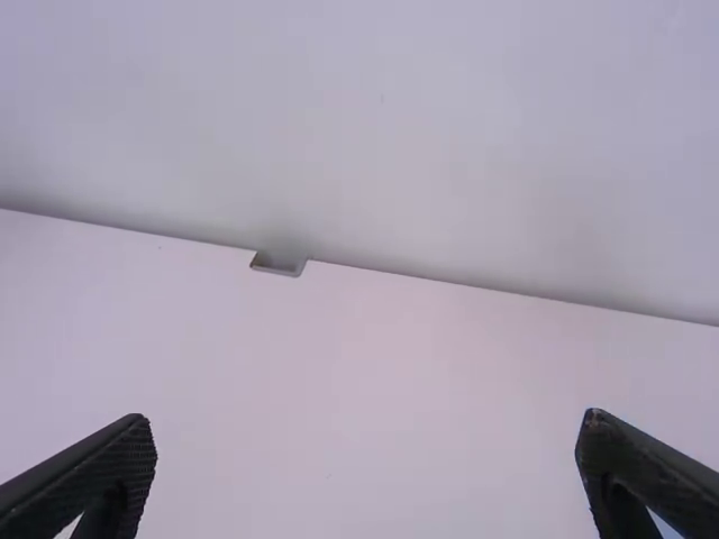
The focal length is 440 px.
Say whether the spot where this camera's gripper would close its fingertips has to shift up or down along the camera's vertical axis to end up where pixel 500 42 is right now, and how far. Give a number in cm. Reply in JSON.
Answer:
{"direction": "up", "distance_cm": 21.8}

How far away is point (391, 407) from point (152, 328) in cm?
26.4

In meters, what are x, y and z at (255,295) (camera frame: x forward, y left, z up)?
(0.496, 0.118, -0.024)

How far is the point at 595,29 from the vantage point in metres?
0.324

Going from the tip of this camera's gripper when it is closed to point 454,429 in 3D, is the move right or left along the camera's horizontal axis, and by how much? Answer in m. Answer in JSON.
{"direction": "right", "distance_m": 0.082}

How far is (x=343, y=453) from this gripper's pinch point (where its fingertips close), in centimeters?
30.2

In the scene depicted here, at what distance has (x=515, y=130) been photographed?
391 millimetres

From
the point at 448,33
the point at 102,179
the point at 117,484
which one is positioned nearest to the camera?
the point at 117,484

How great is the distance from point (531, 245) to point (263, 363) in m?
0.307

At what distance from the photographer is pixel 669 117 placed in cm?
35.4

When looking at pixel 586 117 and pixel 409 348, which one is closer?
pixel 586 117

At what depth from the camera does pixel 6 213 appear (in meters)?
0.597

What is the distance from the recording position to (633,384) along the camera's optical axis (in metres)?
0.416

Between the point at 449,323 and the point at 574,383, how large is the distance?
0.131 meters

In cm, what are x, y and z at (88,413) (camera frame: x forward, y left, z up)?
(39.6, 24.8, -12.6)

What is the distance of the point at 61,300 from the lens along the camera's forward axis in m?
0.491

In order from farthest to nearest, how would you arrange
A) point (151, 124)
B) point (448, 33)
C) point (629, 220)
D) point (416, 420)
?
1. point (151, 124)
2. point (629, 220)
3. point (416, 420)
4. point (448, 33)

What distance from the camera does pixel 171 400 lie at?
40.6 centimetres

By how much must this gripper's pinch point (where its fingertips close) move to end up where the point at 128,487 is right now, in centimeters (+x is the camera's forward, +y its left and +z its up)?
(-0.9, 4.6, -0.7)

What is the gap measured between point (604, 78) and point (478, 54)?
101mm

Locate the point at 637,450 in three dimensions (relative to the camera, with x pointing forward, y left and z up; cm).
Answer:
(7.4, -4.7, -3.0)

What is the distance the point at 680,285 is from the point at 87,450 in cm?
54.9

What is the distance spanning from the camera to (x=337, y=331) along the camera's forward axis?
1.515 feet

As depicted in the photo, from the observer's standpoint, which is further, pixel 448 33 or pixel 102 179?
pixel 102 179

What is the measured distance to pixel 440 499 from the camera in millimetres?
347

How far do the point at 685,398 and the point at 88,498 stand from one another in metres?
0.489

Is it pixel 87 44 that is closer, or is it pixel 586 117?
pixel 586 117
